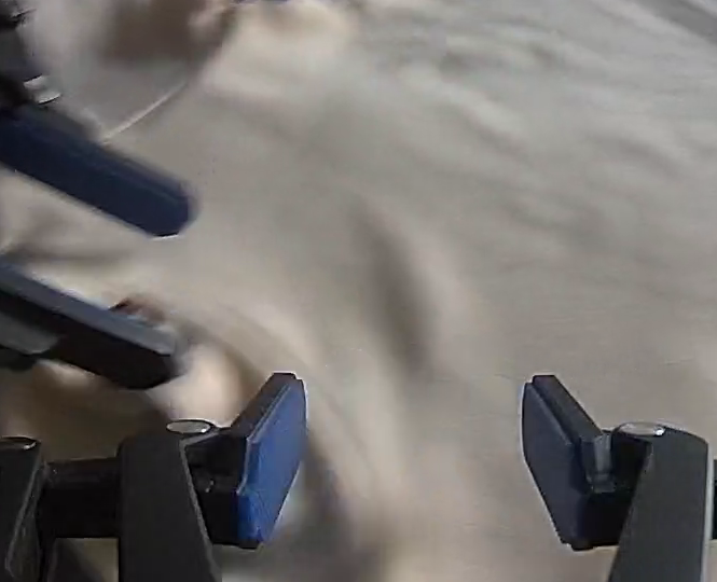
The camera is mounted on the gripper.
The distance between the lens and point x=161, y=139 is 0.232 m.
A straight line from point x=283, y=438 to point x=512, y=95 would be 0.182 m long.
Of point x=56, y=259 and point x=212, y=37, the one with the larger depth is point x=212, y=37.
The range from the camera to point x=512, y=95 is 0.263 m.
Judging by eye, point x=45, y=289 is 0.147 m from the camera.
Seen from the camera, point x=381, y=340 lies at a depth of 0.190 m.
Point x=283, y=438 lies at roughly 0.116 m from the camera.
Measured point to point, point x=161, y=139 and point x=212, y=37 are 0.047 m apart.
